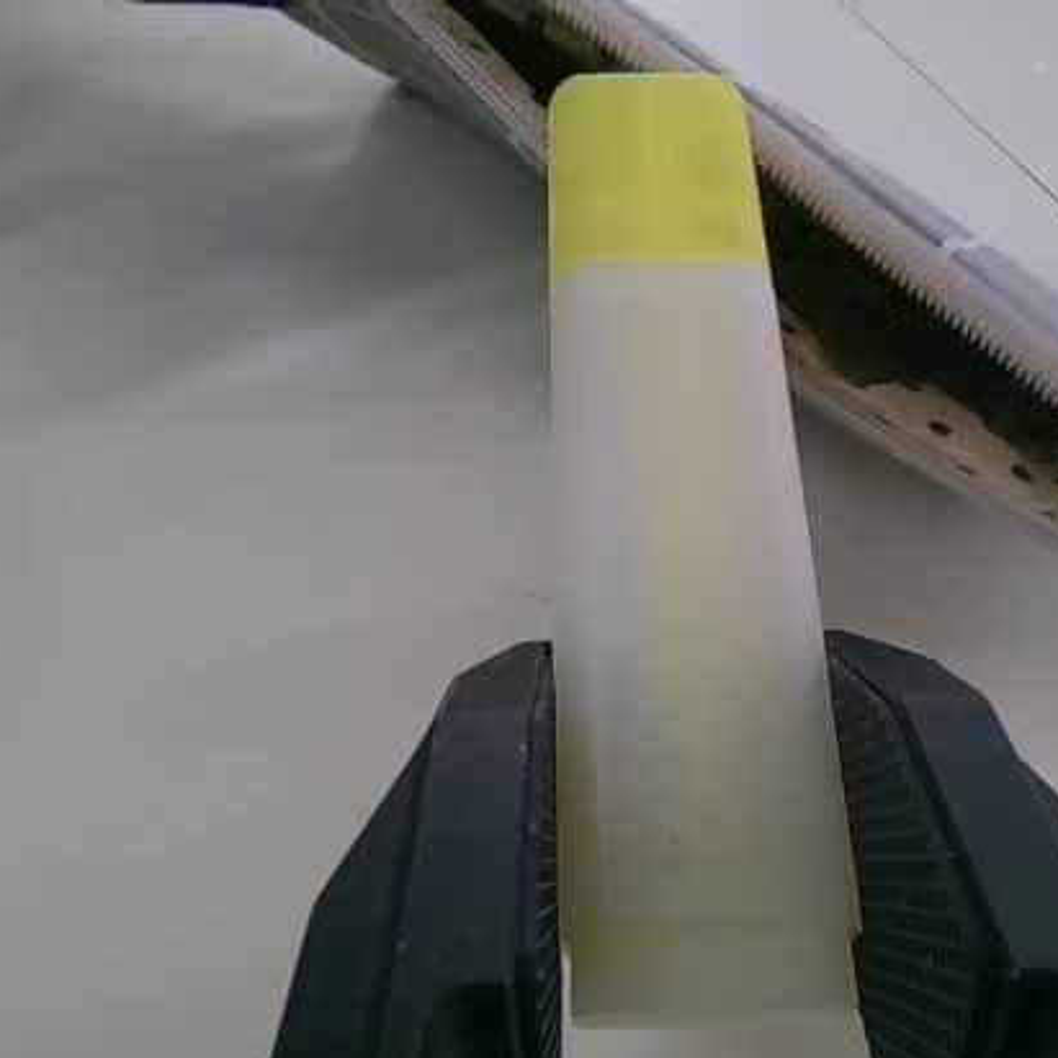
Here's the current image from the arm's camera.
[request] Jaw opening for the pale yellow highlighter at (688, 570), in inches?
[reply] 0.9 inches
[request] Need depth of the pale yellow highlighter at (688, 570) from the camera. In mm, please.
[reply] 91 millimeters
